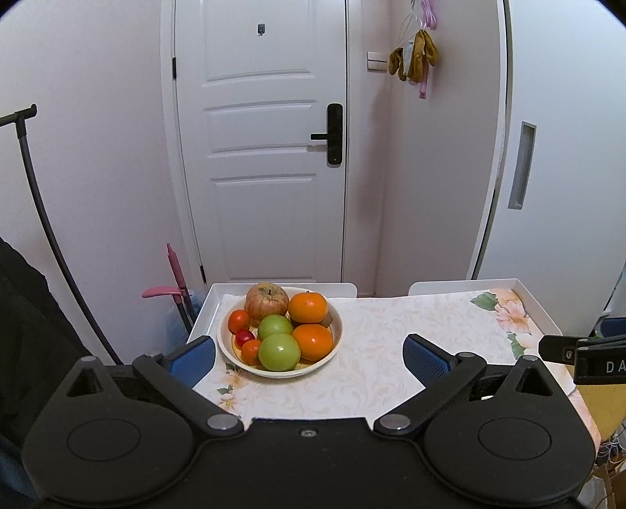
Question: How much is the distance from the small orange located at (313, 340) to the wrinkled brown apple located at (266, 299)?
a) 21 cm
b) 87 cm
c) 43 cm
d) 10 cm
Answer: d) 10 cm

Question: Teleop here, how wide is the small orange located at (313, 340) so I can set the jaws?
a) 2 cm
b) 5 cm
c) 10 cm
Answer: b) 5 cm

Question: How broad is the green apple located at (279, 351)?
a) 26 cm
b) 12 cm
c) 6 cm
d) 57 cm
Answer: c) 6 cm

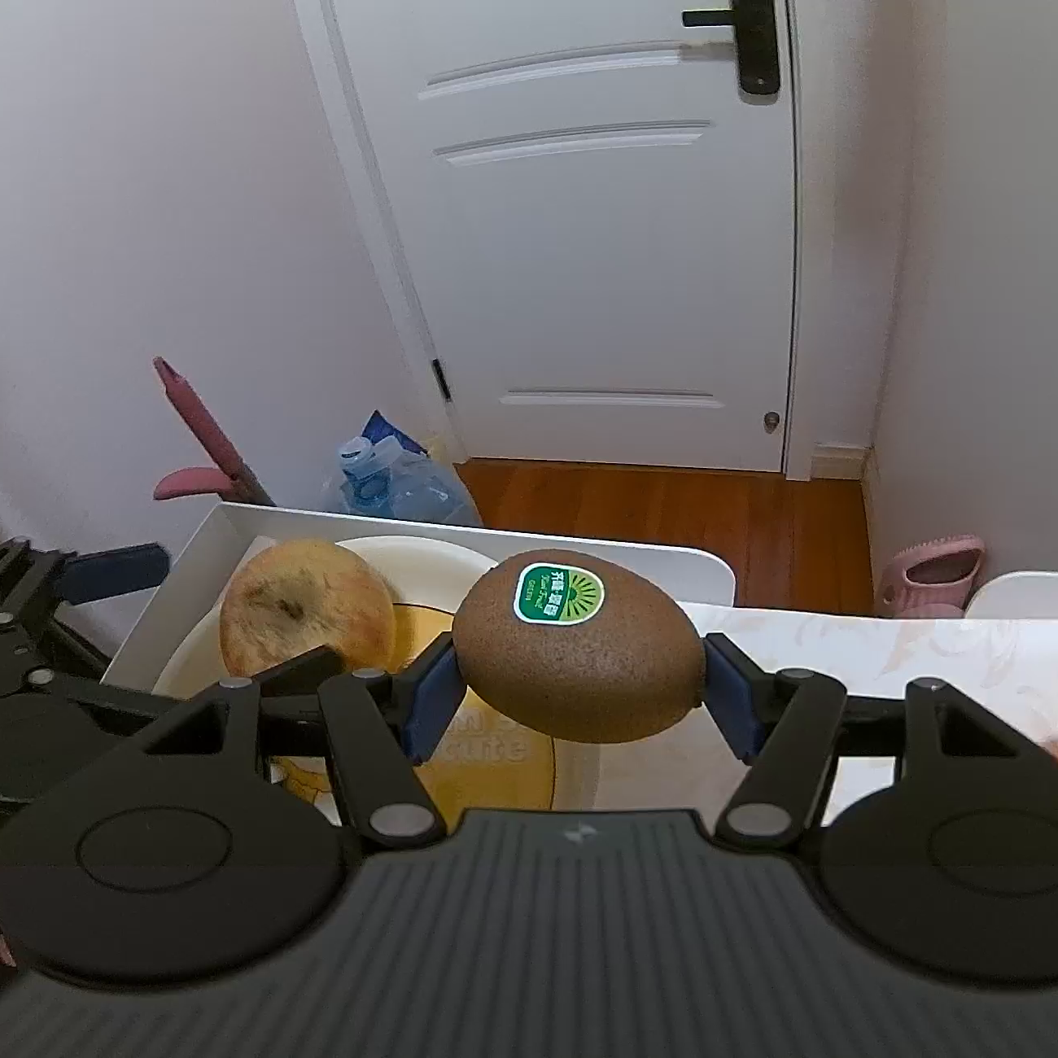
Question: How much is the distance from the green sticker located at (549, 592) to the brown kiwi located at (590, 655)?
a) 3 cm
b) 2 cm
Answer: b) 2 cm

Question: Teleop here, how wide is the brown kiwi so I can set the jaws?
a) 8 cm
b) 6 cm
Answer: b) 6 cm

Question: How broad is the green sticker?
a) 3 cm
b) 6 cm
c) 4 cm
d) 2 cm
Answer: d) 2 cm

